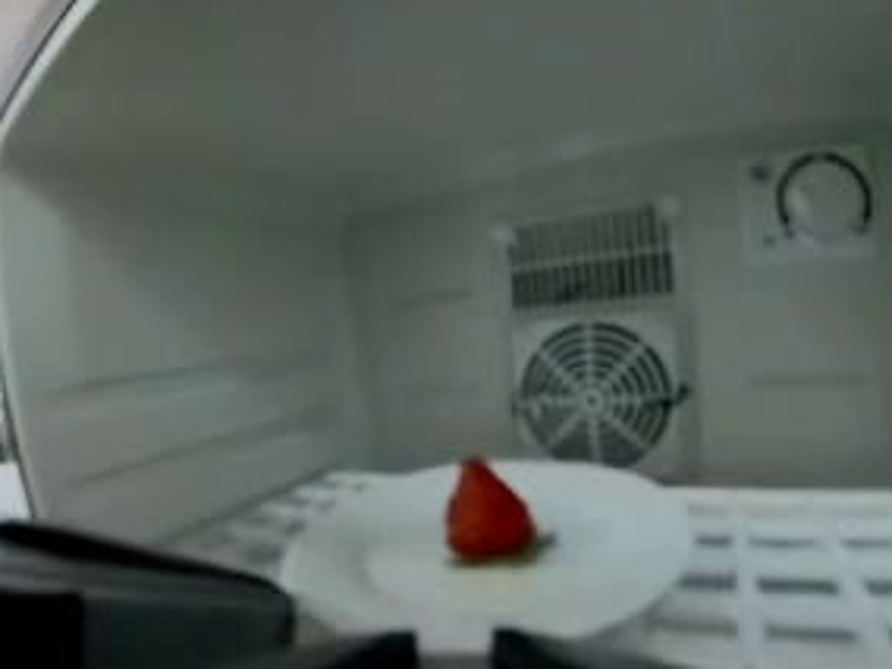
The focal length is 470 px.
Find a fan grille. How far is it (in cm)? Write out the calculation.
Location: (595, 381)
Endpoints: (519, 395), (673, 395)
Apparent size = 673 − 519 = 154 px
True size ≈ 8.3 cm
Distance from the camera = focal length × true size ÷ apparent size = 470 × 8.3 ÷ 154 = 25.3 cm
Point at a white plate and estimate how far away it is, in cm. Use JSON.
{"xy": [369, 566], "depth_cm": 17.0}
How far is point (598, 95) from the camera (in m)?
0.170
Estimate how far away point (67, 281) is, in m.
0.171
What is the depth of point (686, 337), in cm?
22.3
